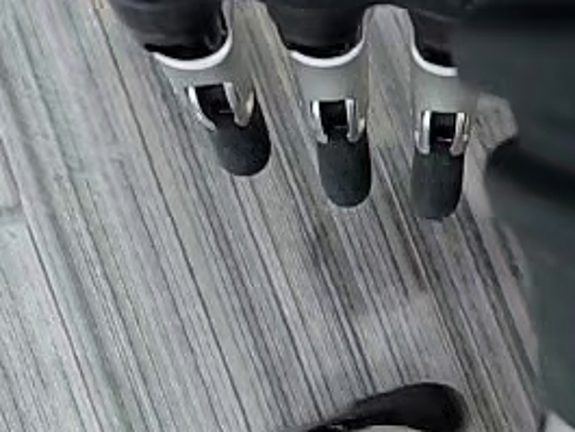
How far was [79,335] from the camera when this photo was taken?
0.613 m

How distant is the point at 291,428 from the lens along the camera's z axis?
571 mm

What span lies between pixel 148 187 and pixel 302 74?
48.7 centimetres

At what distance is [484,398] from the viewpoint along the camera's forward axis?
0.563 m

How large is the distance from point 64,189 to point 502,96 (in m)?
0.634

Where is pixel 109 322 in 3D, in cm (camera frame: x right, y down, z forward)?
(-15.3, 9.4, 61.5)

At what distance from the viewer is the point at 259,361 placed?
0.592 metres

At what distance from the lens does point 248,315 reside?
60.5 centimetres

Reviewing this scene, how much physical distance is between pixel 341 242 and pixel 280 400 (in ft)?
0.497

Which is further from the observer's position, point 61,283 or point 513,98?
point 61,283

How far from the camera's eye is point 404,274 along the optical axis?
60.4 centimetres

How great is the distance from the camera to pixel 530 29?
0.052 meters

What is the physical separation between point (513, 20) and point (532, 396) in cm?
57.1

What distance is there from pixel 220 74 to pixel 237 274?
1.500 feet

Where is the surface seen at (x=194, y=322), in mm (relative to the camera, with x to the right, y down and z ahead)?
(-81, 94, 608)

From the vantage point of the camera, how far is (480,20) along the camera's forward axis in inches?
2.24

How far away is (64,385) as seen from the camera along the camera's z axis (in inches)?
23.66

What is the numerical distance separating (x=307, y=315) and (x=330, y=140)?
0.413 metres

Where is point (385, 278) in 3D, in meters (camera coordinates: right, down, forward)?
(0.087, 0.055, 0.604)
